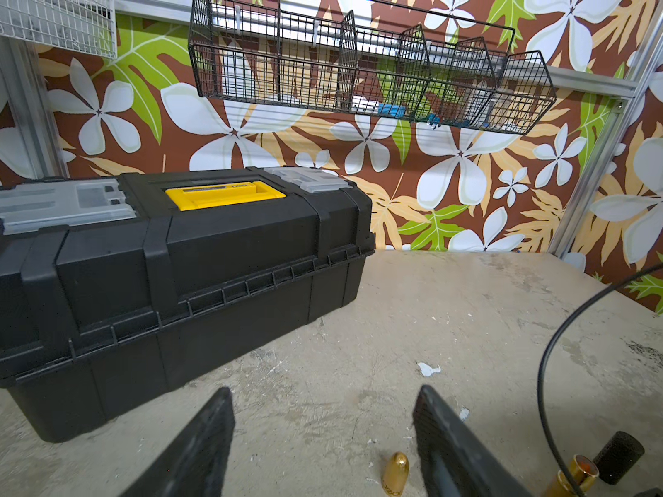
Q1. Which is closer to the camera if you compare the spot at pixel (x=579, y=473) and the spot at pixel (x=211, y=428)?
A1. the spot at pixel (x=211, y=428)

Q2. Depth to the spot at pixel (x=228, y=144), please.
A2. 551 mm

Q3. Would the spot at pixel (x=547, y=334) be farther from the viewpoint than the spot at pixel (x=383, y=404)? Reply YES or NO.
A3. YES

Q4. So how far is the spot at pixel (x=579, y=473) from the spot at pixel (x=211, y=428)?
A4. 309 mm

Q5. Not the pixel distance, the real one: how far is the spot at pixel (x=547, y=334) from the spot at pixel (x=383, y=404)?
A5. 330 mm

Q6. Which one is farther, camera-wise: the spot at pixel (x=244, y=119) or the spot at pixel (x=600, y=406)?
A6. the spot at pixel (x=244, y=119)

